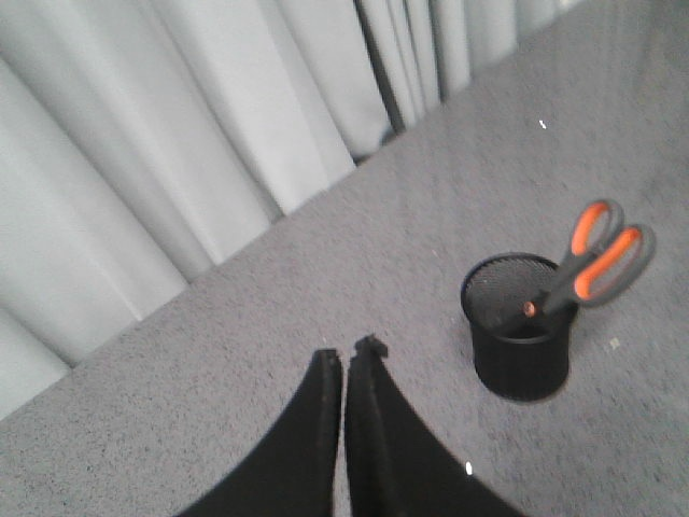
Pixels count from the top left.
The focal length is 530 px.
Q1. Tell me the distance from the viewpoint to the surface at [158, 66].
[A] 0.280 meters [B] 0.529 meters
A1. B

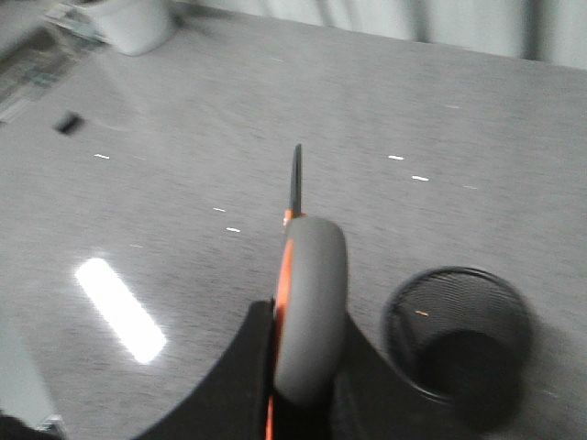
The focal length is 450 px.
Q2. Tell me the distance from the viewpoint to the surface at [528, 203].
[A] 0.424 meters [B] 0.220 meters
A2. A

